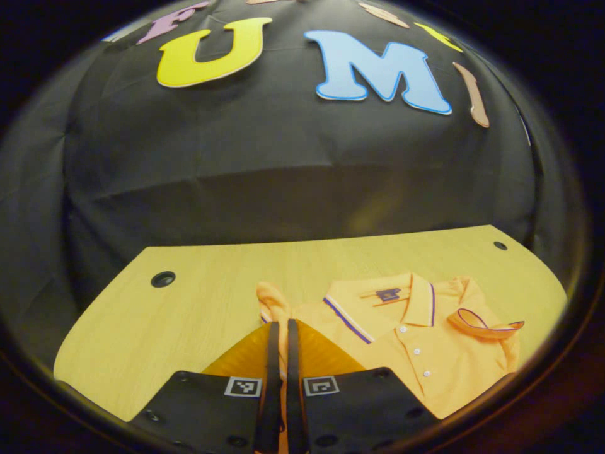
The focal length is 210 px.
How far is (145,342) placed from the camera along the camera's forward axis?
0.540 feet

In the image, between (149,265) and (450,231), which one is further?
(450,231)

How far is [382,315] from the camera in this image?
242 mm

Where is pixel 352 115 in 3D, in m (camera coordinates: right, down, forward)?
(0.122, -0.292, 0.390)

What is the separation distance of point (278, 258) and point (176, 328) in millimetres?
245

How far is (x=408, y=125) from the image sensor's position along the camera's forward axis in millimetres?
388

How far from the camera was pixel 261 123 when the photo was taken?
39.0 centimetres

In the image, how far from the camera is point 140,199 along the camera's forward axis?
41.9cm

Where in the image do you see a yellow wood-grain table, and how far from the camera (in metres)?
(181, 314), 0.230 metres

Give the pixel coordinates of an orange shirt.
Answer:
[433,353]

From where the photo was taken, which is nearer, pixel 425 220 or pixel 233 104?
pixel 233 104

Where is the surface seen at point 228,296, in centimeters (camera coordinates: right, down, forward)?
(-11.4, 12.3, 28.3)

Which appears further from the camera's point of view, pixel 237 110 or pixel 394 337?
pixel 237 110

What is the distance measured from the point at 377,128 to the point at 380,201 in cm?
20.0

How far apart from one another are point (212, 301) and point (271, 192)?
0.288m

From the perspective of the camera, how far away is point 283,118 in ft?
1.276

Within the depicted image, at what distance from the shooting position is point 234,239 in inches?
18.86

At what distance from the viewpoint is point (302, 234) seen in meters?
0.482

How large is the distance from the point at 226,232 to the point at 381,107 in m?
0.523
